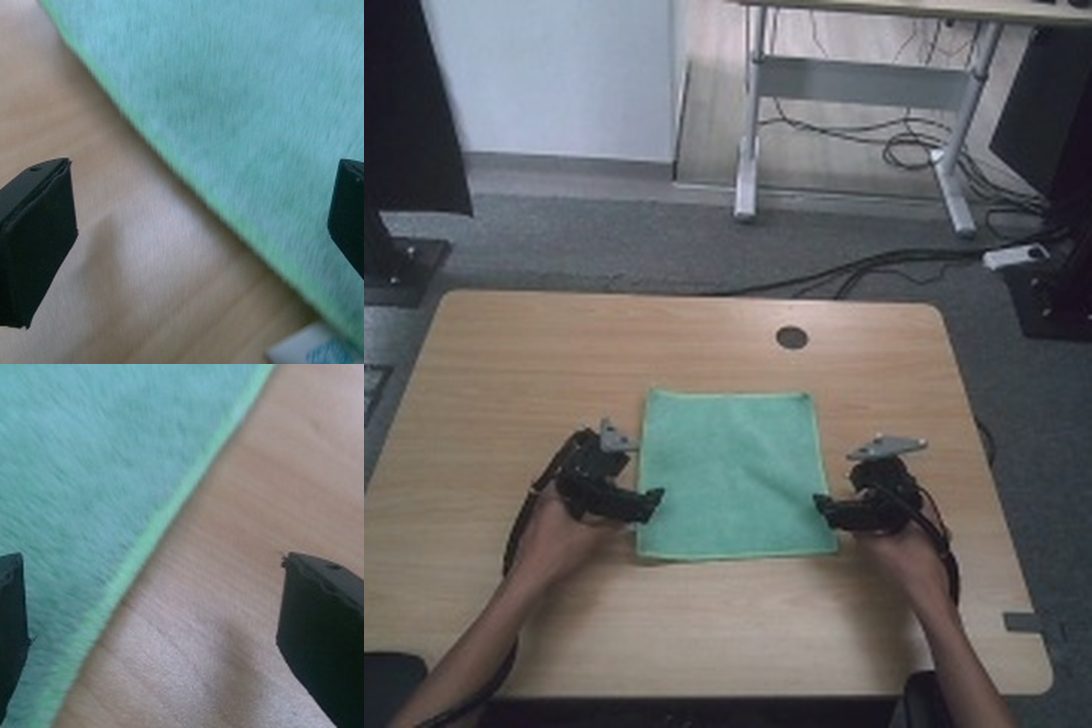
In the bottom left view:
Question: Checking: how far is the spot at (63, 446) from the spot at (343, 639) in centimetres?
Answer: 11.8 cm

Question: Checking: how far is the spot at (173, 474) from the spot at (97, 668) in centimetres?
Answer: 7.4 cm

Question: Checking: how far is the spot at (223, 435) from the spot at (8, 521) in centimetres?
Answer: 8.7 cm

